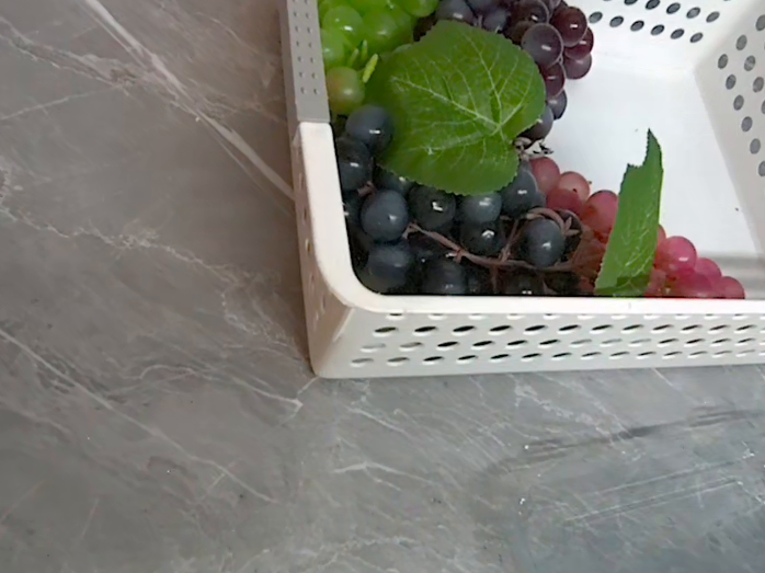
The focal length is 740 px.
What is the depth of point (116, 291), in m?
0.280
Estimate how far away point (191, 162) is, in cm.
31.5
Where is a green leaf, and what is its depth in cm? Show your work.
Location: (463, 94)
Endpoints: (420, 182), (483, 31)
Size in the image = sqrt((483 - 420)^2 + (182 - 31)^2) = 164 px
Physical size: about 6.9 cm
Distance = focal length * physical size / size in the image = 740 * 6.9 / 164 = 31.1 cm
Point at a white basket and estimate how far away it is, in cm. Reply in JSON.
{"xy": [704, 8], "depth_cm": 43.4}
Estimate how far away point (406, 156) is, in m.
0.284
